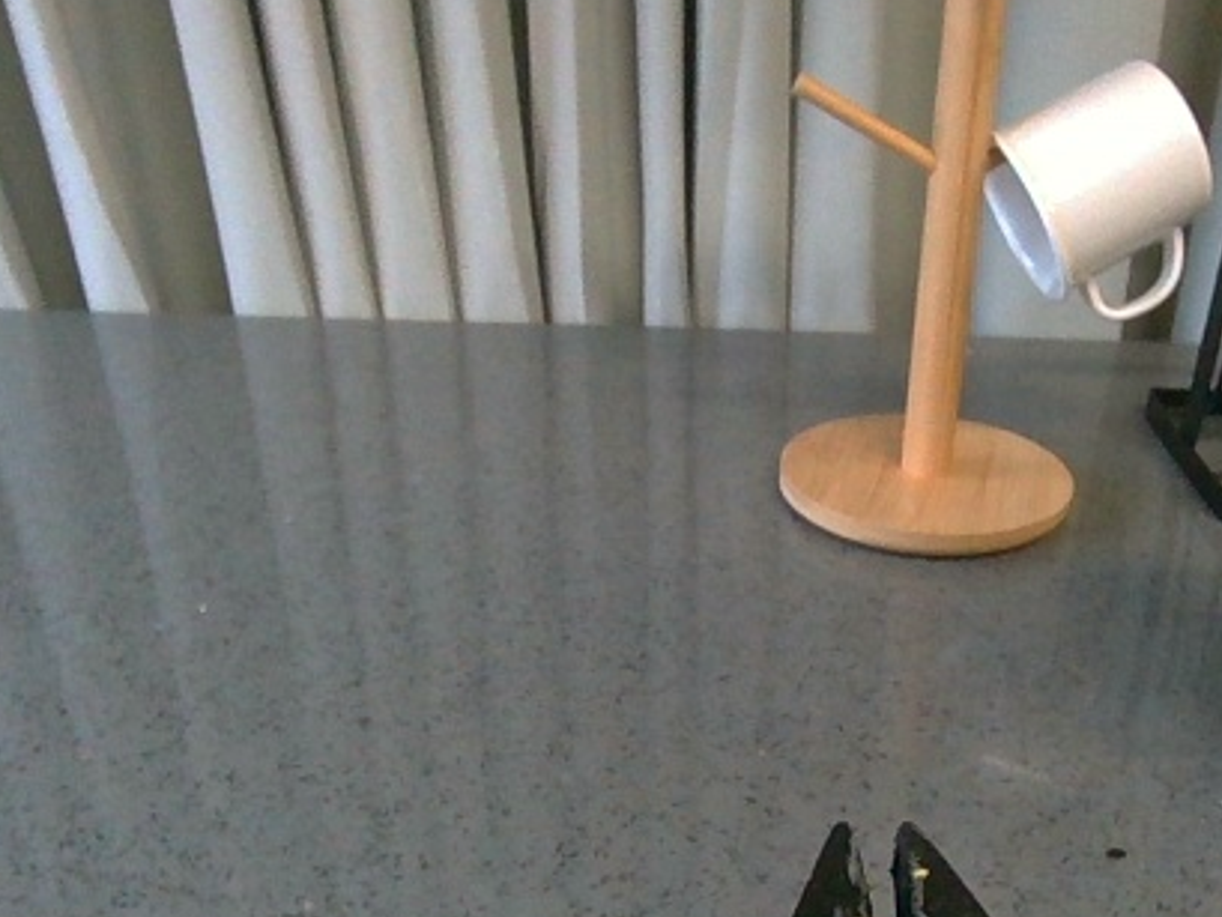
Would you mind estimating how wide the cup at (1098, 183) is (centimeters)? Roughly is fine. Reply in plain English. Measured across, the cup at (1098, 183) comes to 8 cm.
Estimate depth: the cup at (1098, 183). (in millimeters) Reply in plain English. Measured from the camera, the cup at (1098, 183) is 441 mm away.
